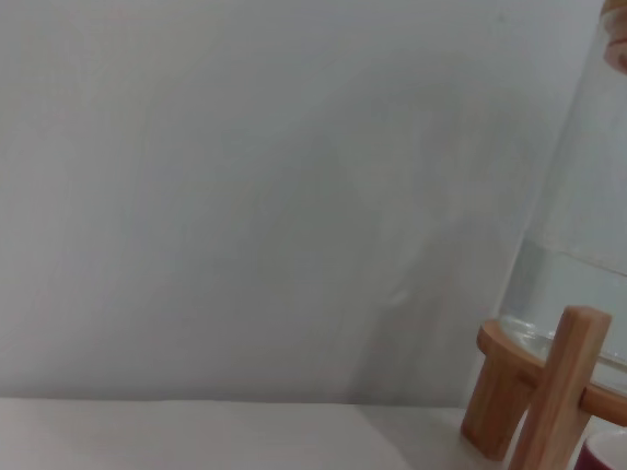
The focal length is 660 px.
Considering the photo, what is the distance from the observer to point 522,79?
1.700 feet

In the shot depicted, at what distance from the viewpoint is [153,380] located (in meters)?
0.43

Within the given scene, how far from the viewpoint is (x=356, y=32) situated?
43.6 cm

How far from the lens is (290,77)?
422 millimetres

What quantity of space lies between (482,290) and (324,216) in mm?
173

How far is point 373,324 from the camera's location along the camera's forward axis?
1.671 ft

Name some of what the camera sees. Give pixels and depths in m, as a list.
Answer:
- jar (595,212): 0.398 m
- stand (554,408): 0.338 m

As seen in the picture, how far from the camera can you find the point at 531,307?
0.39 meters

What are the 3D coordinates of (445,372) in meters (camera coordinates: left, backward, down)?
(-0.110, -0.561, 0.115)

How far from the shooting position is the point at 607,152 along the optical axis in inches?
15.77

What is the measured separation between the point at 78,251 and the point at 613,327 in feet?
0.98

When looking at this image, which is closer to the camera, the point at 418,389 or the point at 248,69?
the point at 248,69

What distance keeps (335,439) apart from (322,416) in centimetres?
3.1

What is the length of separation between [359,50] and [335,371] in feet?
0.76

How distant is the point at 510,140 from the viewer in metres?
0.53

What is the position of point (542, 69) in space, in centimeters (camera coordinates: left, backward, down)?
(-17.6, -52.5, -12.8)

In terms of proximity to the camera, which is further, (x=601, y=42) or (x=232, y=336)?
(x=232, y=336)

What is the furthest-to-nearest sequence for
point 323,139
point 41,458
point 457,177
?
point 457,177 > point 323,139 > point 41,458
